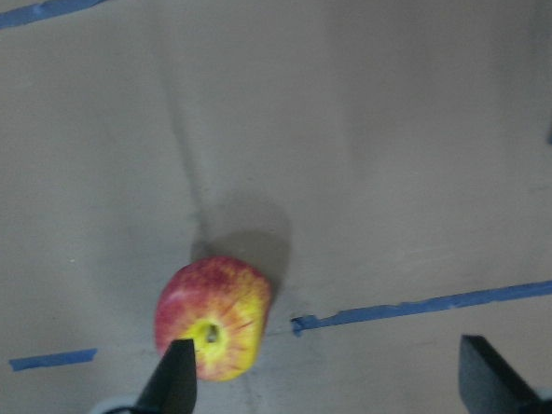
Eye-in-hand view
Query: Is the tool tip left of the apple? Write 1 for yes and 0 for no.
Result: 0
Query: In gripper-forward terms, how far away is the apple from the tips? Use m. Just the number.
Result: 0.079
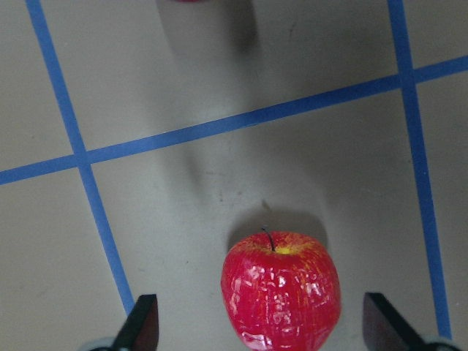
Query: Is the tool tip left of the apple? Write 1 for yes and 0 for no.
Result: 1
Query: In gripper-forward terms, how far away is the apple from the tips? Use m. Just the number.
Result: 0.038
